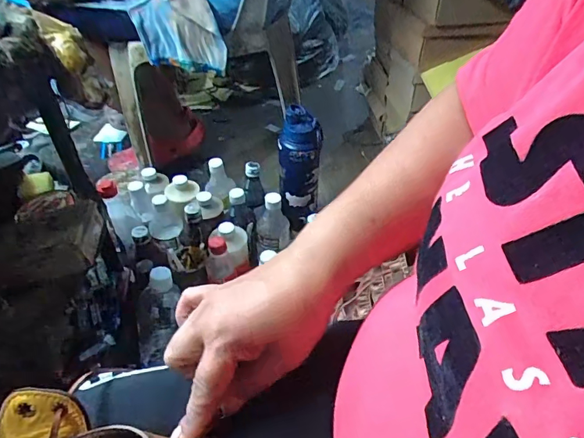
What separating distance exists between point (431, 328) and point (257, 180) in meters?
0.794

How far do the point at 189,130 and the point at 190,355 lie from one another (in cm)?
101.8

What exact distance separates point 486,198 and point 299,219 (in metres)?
0.855

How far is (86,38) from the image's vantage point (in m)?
0.944

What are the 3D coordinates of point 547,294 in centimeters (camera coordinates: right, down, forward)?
(8.6, 2.6, 14.3)

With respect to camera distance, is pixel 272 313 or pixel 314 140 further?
pixel 314 140

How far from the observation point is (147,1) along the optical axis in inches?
33.23

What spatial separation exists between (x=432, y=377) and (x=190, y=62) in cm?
84.4

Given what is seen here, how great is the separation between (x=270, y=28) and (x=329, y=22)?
82.0cm

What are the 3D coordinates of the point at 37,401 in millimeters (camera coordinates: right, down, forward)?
(-152, 109, 275)

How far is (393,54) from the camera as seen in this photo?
118.9cm

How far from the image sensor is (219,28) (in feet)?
2.923

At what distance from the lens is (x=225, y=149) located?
4.261 feet

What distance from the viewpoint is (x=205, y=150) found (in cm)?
129.3

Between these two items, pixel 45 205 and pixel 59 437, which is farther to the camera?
pixel 45 205

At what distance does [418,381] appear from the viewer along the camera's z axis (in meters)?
0.196

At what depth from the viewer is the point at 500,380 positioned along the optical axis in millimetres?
138

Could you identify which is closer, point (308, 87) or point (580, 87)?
point (580, 87)

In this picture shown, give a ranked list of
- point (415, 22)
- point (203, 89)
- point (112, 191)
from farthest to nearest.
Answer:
point (203, 89) > point (415, 22) > point (112, 191)

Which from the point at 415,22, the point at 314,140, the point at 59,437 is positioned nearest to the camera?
the point at 59,437

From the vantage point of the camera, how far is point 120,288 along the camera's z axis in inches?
33.93

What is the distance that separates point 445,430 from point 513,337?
50 mm

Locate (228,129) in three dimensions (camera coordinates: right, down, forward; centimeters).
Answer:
(-18.6, -26.4, 130.8)
